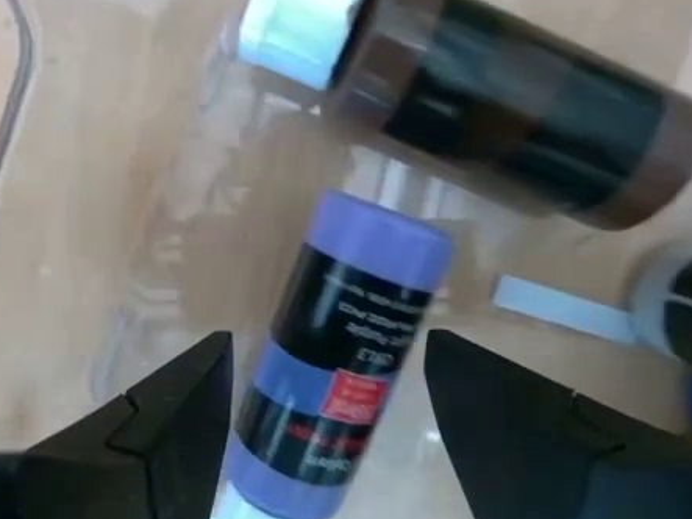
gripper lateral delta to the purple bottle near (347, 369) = 0.3 cm to the right.
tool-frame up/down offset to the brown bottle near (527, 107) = 5.0 cm up.
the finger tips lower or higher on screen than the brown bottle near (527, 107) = Lower.
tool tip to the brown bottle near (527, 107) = 6.3 cm.
